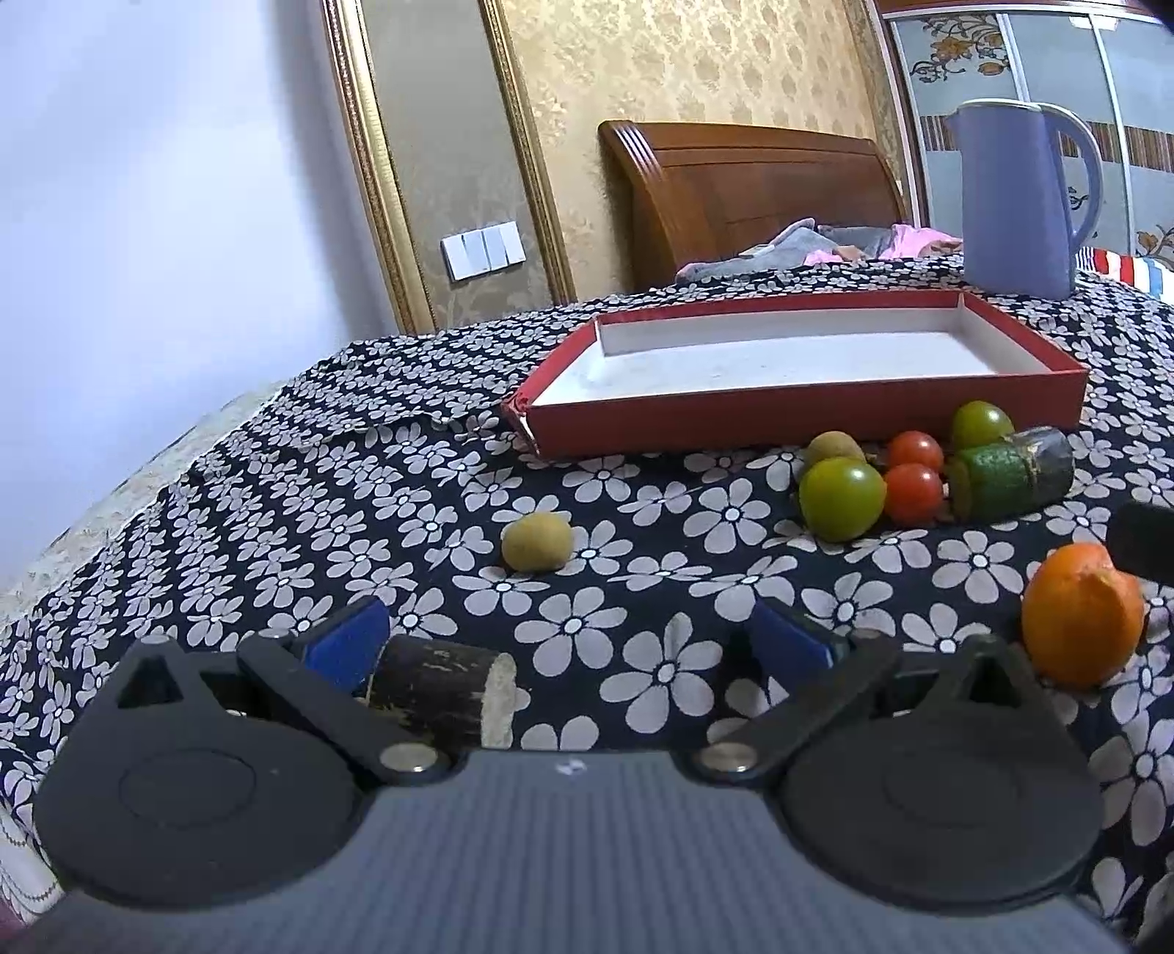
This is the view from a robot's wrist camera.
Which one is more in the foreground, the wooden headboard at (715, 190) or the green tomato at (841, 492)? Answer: The green tomato is closer to the camera.
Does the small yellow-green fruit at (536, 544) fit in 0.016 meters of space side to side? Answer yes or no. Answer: No.
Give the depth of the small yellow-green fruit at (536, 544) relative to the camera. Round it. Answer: About 9 inches from the camera.
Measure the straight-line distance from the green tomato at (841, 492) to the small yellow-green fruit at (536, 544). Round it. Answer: 5 inches
